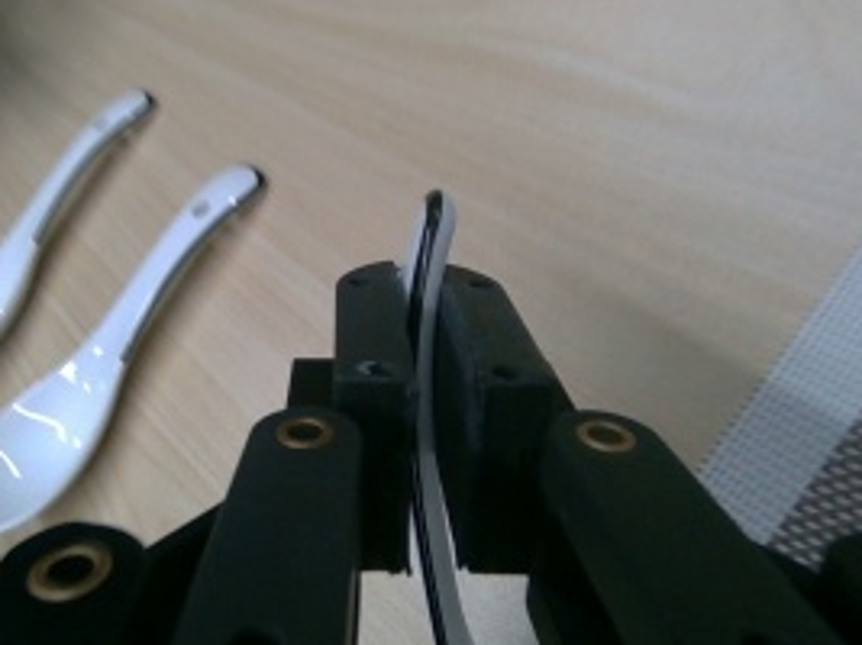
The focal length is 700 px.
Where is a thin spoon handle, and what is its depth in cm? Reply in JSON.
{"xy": [130, 108], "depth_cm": 25.9}
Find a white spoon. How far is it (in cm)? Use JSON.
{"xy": [27, 453], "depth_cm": 20.8}
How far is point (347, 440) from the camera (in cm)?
6.9
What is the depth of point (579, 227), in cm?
15.6
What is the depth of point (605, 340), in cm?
14.4
